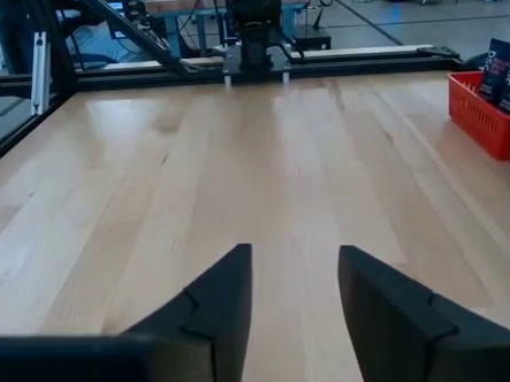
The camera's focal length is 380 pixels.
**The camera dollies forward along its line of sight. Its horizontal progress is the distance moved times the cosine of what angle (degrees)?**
34

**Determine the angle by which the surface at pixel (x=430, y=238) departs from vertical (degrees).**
90

